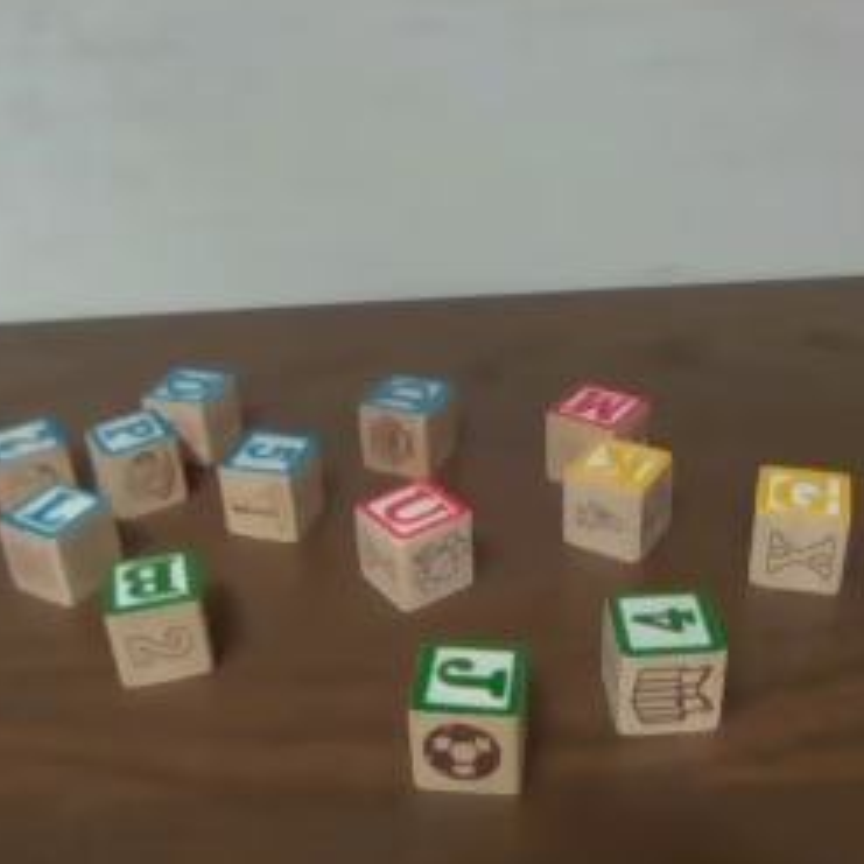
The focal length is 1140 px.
the yellow-faced cube at (799, 536) width, estimated: 0.030 m
distance camera to the yellow-faced cube at (799, 536): 0.377 m
